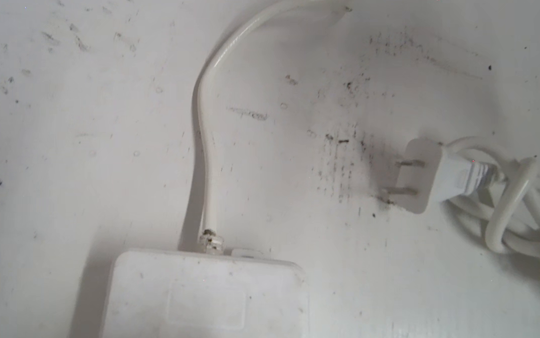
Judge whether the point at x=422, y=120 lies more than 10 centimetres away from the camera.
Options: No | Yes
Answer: Yes
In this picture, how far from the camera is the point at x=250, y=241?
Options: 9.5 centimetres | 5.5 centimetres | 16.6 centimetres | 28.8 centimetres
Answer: 16.6 centimetres
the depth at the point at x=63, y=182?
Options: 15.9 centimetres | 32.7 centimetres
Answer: 15.9 centimetres
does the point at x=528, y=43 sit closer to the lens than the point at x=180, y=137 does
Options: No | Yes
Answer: No
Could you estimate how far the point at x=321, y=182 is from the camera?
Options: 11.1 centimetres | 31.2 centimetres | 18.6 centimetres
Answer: 18.6 centimetres
